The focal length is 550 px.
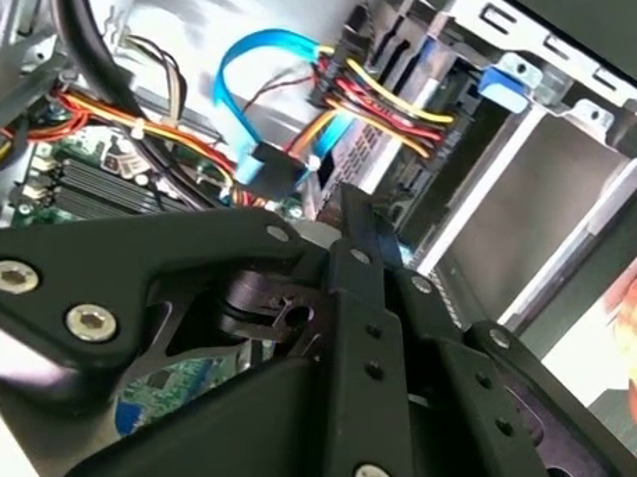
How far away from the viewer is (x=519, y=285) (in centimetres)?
26.7

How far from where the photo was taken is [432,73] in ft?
0.693

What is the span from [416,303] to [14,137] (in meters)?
0.253

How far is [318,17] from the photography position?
0.326 m

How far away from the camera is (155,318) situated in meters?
0.096

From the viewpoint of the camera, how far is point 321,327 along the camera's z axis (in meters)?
0.094

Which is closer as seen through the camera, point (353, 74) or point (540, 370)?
point (540, 370)

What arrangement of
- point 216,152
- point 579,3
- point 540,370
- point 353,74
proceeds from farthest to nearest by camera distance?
point 216,152 → point 353,74 → point 579,3 → point 540,370

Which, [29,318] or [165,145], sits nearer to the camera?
[29,318]

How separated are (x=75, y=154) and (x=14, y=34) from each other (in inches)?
4.61

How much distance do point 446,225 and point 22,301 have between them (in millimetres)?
183

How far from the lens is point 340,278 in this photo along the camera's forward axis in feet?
0.351

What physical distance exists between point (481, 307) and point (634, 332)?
21.8 centimetres

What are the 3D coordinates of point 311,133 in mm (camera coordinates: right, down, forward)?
(-4, -55, 288)

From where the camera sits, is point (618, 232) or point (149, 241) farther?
point (618, 232)

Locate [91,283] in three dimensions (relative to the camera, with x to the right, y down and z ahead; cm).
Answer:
(-3.1, 0.6, 7.6)

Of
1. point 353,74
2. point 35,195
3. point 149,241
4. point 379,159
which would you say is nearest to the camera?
point 149,241

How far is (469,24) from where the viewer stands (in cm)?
17.3

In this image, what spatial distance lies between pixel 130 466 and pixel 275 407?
0.023 meters

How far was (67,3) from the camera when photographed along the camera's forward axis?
195 millimetres

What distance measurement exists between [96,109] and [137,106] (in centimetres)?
1.7

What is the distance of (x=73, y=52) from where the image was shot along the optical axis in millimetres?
213

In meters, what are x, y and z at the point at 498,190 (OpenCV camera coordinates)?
(0.103, -0.027, 0.318)
